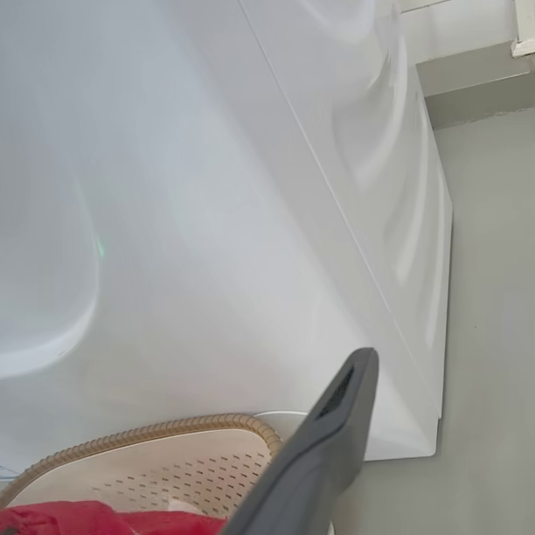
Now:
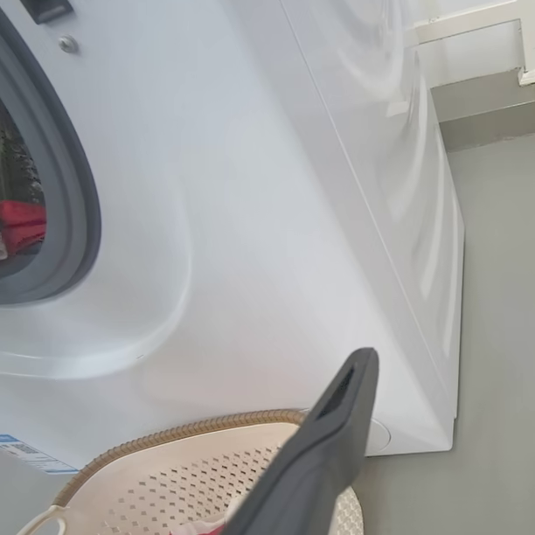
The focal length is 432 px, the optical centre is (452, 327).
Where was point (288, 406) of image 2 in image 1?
[240, 410]
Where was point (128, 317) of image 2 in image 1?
[40, 308]
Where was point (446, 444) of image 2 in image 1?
[428, 448]
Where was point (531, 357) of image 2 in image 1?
[528, 354]
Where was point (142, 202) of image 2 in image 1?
[25, 160]
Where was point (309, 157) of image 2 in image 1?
[225, 91]
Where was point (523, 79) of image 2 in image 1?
[516, 50]
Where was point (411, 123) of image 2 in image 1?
[385, 82]
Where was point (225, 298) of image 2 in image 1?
[145, 283]
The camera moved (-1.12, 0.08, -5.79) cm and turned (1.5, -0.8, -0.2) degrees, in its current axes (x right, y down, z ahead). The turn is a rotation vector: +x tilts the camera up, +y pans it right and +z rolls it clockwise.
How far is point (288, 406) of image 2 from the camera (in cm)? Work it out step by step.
In image 1: (240, 410)
Lens distortion: small
Corrected for the turn = (240, 410) rotated by (-1.5, 0.8, 0.2) degrees = (246, 420)
Parallax in x = 246 - 288 = -42 px
Pixels from centre = 246 - 452 = -206 px
Depth = (focal length · move right - pixels from centre · move ahead) / parallax = (432 · (-1.12) - (-206) · (-5.79)) / (-42) = (-483.84 - 1192.74) / (-42) = -1676.58 / (-42) = 39.9 cm
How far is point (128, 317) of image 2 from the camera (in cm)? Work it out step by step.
In image 1: (40, 308)
Lens distortion: too large to triangulate
Estimated depth ≈ 34.3 cm
